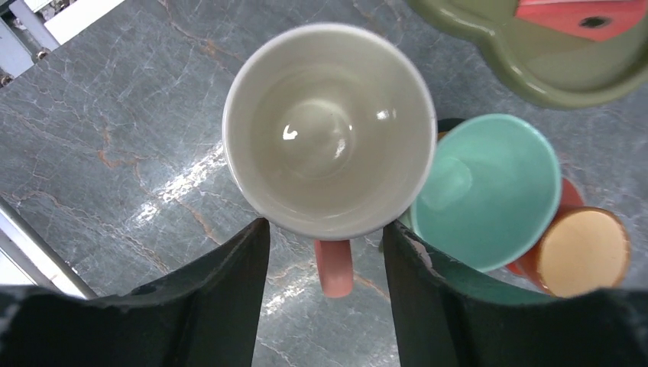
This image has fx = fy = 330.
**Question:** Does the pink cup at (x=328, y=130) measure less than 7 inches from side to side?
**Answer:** yes

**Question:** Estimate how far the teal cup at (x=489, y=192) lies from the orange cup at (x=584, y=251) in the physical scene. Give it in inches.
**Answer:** about 2.6 inches

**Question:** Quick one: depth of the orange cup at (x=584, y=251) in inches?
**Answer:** about 8.2 inches

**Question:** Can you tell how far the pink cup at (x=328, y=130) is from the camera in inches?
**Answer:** about 6.4 inches

